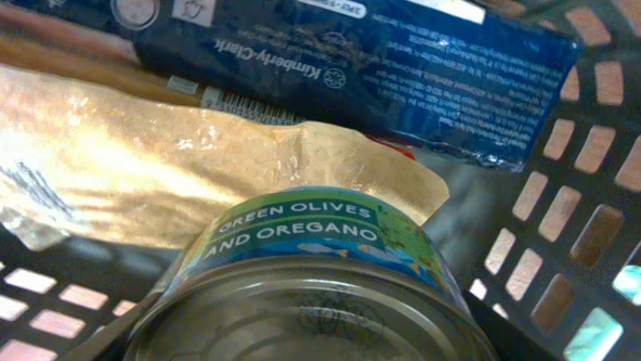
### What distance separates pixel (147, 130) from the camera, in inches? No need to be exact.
5 in from the camera.

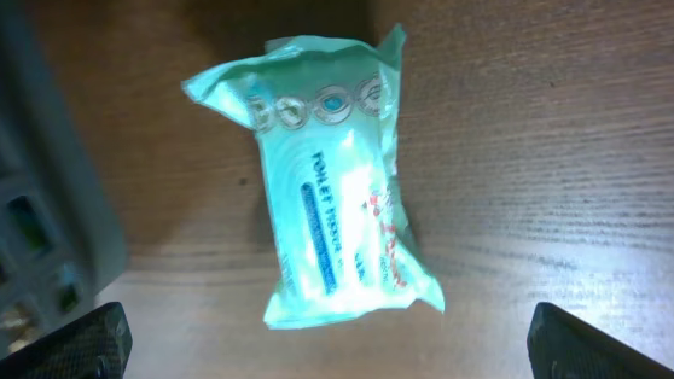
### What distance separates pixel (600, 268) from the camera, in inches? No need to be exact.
7 in from the camera.

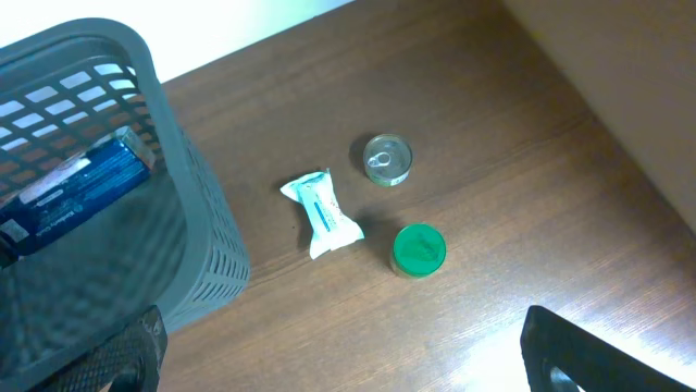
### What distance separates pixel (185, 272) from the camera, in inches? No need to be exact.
10 in from the camera.

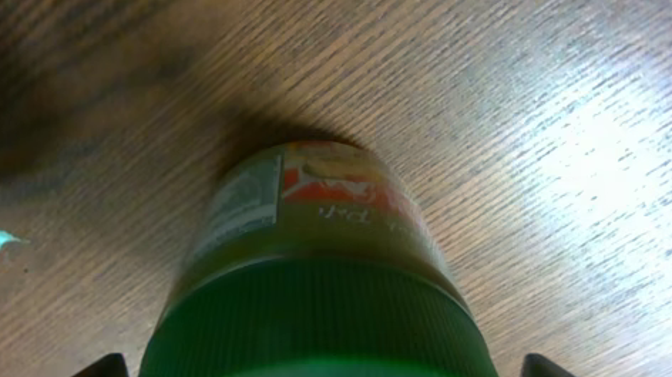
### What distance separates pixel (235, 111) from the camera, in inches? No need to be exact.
5 in from the camera.

